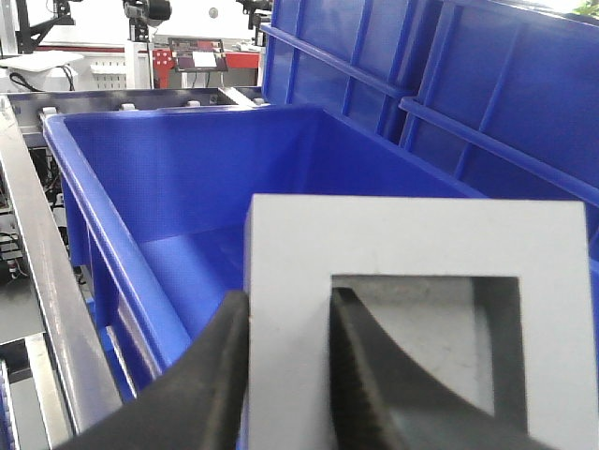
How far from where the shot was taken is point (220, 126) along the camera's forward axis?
556 millimetres

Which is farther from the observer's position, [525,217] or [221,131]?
[221,131]

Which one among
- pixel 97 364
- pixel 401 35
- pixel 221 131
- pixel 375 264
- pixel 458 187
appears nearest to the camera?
pixel 375 264

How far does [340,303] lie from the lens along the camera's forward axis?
108 millimetres

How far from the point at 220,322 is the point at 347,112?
82.8 centimetres

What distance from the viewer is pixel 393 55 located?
0.759m

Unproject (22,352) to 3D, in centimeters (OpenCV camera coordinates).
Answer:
(-58.4, 32.6, 103.1)

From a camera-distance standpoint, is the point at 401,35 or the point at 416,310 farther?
the point at 401,35

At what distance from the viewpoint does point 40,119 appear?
907 millimetres

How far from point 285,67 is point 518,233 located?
3.172 feet

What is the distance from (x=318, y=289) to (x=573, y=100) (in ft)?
1.799

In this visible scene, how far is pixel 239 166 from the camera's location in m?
0.601

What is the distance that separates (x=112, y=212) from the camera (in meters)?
0.336

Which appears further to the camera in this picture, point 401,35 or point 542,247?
point 401,35

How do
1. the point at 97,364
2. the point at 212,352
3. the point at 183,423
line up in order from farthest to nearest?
the point at 97,364 > the point at 212,352 > the point at 183,423

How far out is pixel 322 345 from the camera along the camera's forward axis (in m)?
0.113

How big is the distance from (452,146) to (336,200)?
0.606m

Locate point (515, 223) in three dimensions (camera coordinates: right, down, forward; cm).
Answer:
(6.0, 0.5, 12.3)

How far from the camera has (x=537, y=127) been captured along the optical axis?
576mm

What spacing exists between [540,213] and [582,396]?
0.047 m

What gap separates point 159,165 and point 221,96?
57.3cm

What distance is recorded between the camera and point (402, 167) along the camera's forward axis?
52.6 cm

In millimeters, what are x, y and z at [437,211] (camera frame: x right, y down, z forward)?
(39, 2, 121)
